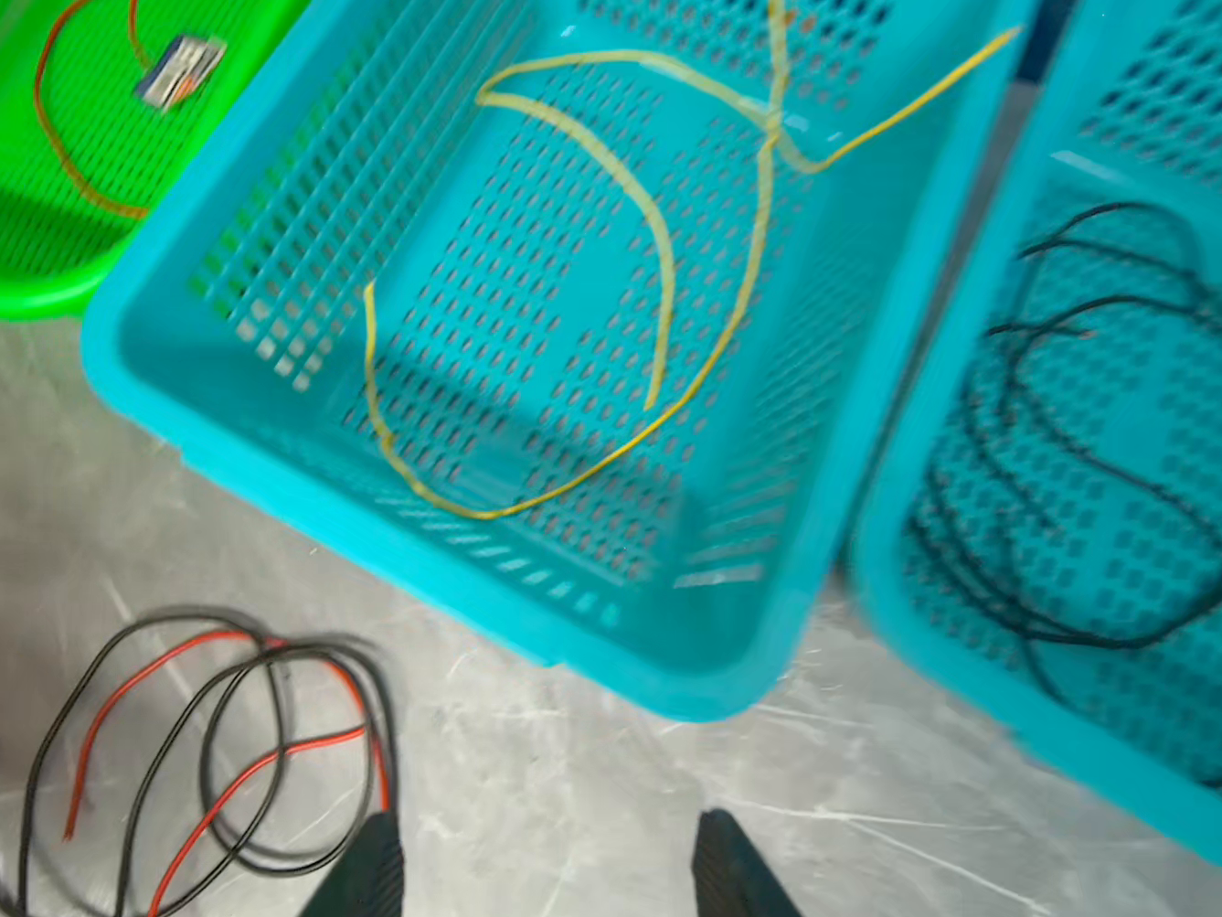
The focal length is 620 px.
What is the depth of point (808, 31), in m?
0.331
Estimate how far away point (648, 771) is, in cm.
27.5
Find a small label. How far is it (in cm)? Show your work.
Location: (192, 57)
Endpoints: (152, 107), (206, 39)
Span in pixels = √((206 − 152)² + (107 − 39)²) = 87 px
Real span ≈ 5.5 cm
Distance from the camera = focal length × real span / span in pixels = 620 × 5.5 / 87 = 39.2 cm
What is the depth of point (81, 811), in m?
0.277
